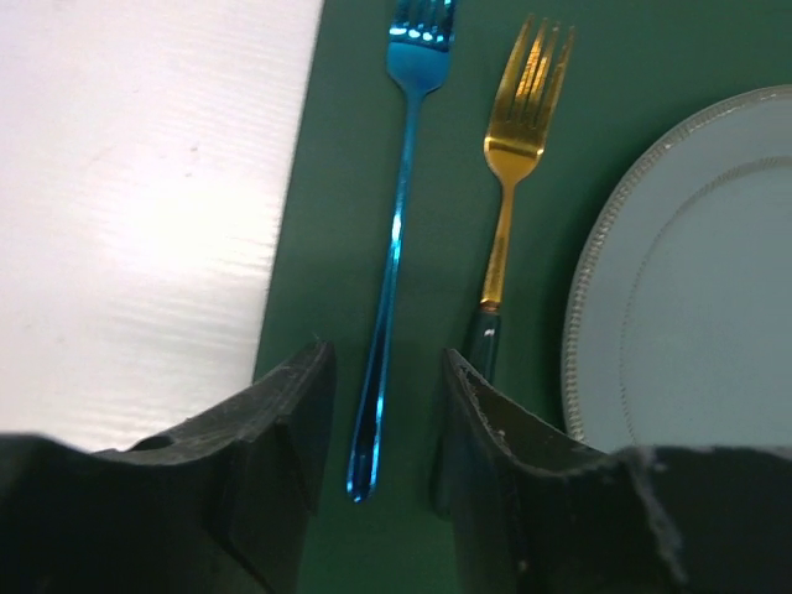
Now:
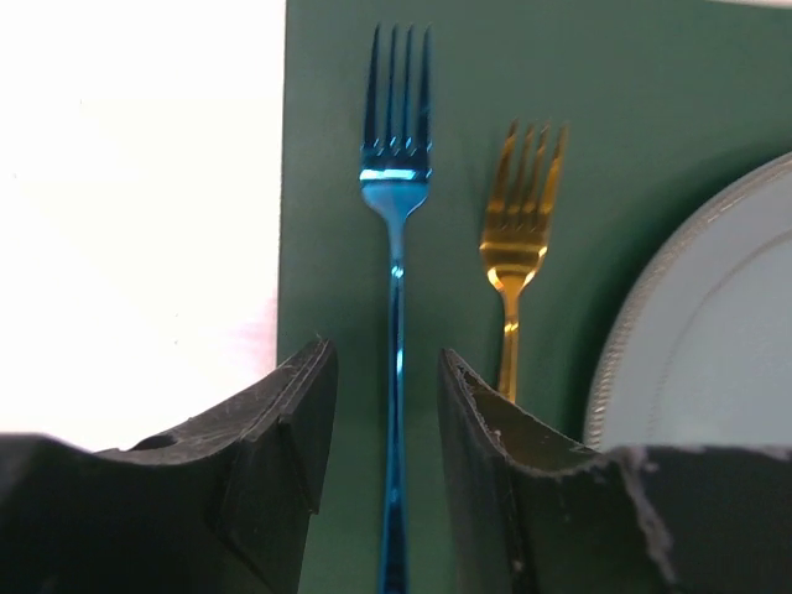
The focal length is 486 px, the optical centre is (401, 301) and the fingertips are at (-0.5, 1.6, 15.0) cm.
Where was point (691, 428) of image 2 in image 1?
[662, 331]
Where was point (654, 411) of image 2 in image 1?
[628, 308]
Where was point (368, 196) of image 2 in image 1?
[391, 69]
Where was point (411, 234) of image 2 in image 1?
[425, 117]
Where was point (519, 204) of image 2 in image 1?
[524, 101]
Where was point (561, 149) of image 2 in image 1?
[566, 53]
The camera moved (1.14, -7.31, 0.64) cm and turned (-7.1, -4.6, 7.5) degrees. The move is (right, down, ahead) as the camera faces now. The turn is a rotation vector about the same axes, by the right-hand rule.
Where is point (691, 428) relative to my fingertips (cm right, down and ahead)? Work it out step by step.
Same point in image 1: (662, 331)
Lens distortion: small
Without the rotation = (662, 331) rotated by (7.1, 4.6, -7.5) degrees = (714, 232)
Shift in y = 232 - 428 = -196 px
Pixels from centre = 232 - 301 = -69 px
Depth = (focal length * move down - pixels from centre * move ahead) / shift = (486 * (-7.31) - (-69) * 0.64) / (-196) = (-3552.66 - (-44.16)) / (-196) = -3508.5 / (-196) = 17.9 cm
Right of the camera = (x - centre x) * depth / focal length = (691 - 401) * 17.9 / 486 = 10.7 cm
Down from the camera = (y - centre y) * depth / focal length = (428 - 301) * 17.9 / 486 = 4.7 cm
Offset = (right, down, depth) - fingertips = (10.7, 4.7, 17.9) - (-0.5, 1.6, 15.0) = (11.2, 3.1, 2.9) cm
Between the fingers? no
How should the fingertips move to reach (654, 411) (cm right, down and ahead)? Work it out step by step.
Same point in image 1: (628, 308)
Lens distortion: small
Without the rotation = (628, 308) rotated by (7.1, 4.6, -7.5) degrees = (675, 213)
Shift in y = 213 - 411 = -198 px
Pixels from centre = 213 - 301 = -88 px
Depth = (focal length * move down - pixels from centre * move ahead) / shift = (486 * (-7.31) - (-88) * 0.64) / (-198) = (-3552.66 - (-56.32)) / (-198) = -3496.34 / (-198) = 17.7 cm
Right of the camera = (x - centre x) * depth / focal length = (654 - 401) * 17.7 / 486 = 9.2 cm
Down from the camera = (y - centre y) * depth / focal length = (411 - 301) * 17.7 / 486 = 4.0 cm
Offset = (right, down, depth) - fingertips = (9.2, 4.0, 17.7) - (-0.5, 1.6, 15.0) = (9.7, 2.4, 2.7) cm
Between the fingers? no
